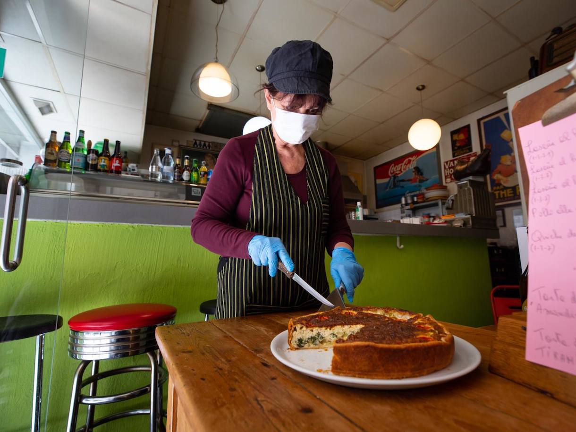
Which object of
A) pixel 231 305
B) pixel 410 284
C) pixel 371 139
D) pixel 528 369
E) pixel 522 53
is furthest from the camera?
pixel 371 139

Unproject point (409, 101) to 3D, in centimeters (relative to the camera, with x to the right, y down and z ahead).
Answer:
(203, -191, 487)

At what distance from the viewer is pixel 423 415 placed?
1.34 ft

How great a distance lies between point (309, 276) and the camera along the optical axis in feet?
4.17

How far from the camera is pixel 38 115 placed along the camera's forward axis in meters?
1.57

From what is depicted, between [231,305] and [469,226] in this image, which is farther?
[469,226]

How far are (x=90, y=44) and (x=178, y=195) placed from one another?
1646 mm

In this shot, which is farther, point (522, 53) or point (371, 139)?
point (371, 139)

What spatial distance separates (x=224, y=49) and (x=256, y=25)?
596 millimetres

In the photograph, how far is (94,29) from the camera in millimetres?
2677

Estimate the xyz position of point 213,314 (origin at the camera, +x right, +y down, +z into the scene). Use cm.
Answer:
(-40, 52, 157)

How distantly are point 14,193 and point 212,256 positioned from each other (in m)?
1.08

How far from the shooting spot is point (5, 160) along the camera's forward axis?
136 cm

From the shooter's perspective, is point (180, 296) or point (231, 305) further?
point (180, 296)

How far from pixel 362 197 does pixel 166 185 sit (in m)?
4.23

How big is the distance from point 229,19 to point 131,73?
4.03 feet

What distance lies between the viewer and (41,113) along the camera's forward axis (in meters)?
1.62

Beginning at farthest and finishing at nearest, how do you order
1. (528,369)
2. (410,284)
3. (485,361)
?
(410,284)
(485,361)
(528,369)

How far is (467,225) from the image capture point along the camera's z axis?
3383mm

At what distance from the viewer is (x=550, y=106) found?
40 centimetres

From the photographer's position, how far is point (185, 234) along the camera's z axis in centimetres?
198

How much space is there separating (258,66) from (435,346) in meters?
4.27

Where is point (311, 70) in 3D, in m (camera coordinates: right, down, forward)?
(0.09, -0.55, 1.11)
